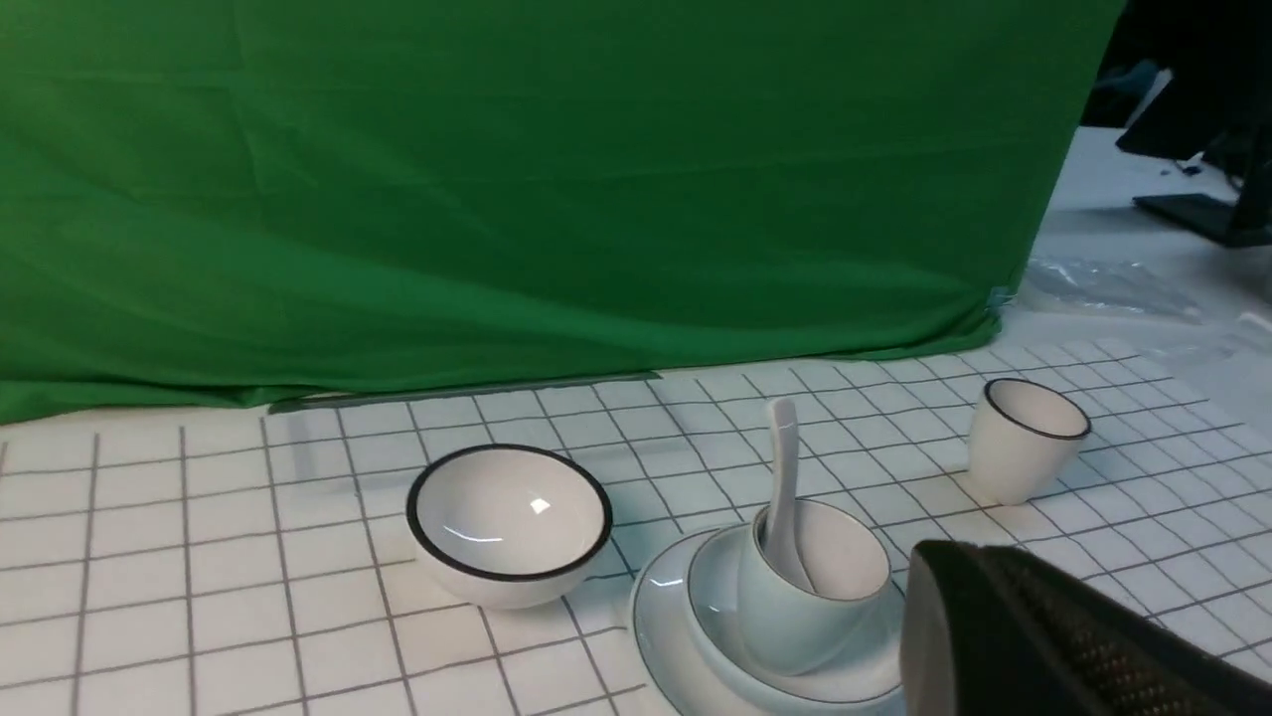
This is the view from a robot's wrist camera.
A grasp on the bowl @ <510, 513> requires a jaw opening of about 10.8 cm.
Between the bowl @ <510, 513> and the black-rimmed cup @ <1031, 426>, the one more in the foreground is the bowl.
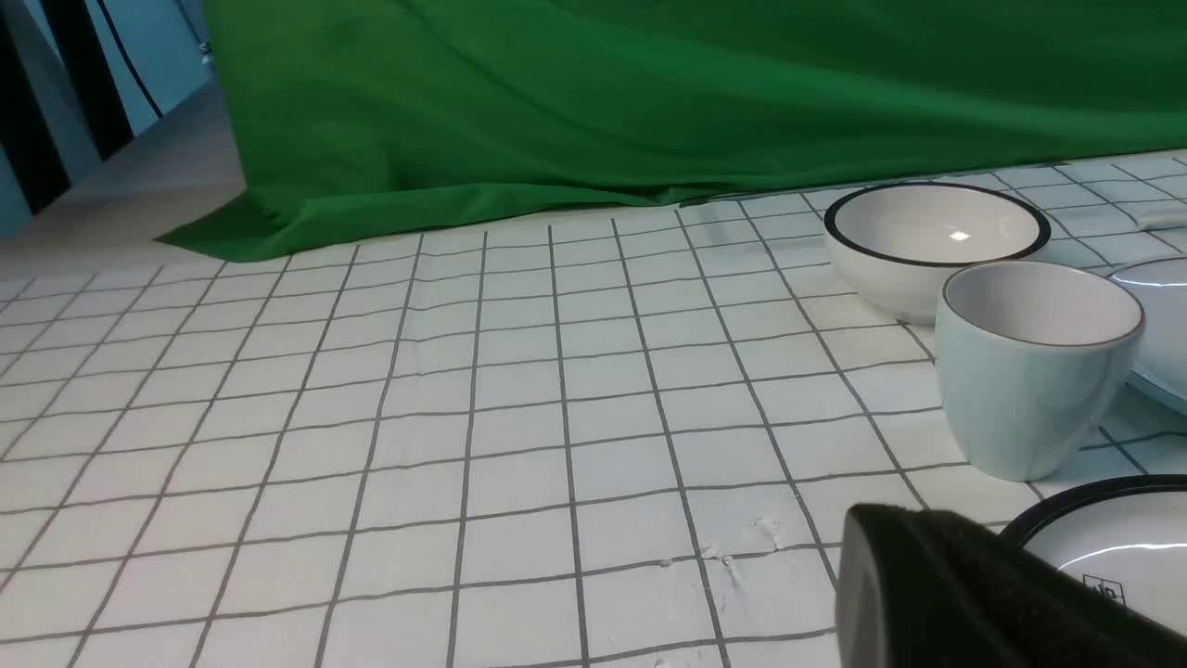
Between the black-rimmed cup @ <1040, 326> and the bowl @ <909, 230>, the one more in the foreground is the black-rimmed cup.
